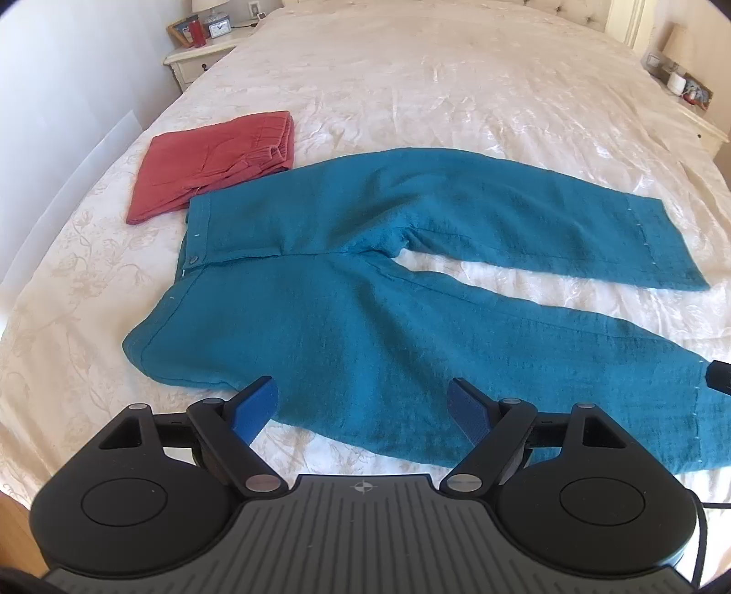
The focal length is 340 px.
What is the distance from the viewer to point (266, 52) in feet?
2.588

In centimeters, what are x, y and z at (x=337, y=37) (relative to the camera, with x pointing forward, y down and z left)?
(81.9, -83.7, 8.1)

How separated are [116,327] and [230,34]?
1588 mm

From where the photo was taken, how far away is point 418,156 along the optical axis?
0.511 metres

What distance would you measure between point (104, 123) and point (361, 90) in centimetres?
119.3

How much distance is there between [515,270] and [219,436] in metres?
0.413

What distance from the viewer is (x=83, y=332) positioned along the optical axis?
14.63 inches

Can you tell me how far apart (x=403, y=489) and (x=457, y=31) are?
128.9cm

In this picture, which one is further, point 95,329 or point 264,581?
point 95,329

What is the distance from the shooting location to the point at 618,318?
0.361m

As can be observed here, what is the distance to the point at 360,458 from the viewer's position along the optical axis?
0.318 meters

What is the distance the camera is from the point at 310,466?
12.37 inches

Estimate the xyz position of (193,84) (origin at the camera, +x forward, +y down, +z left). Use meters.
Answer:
(0.736, -0.638, 0.487)

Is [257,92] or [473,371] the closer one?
[473,371]

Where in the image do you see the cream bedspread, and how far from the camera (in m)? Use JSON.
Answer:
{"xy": [411, 91], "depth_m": 0.633}

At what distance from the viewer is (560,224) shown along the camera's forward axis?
43.0cm

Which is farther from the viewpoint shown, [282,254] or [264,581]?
[282,254]

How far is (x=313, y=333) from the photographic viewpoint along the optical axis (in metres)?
0.365
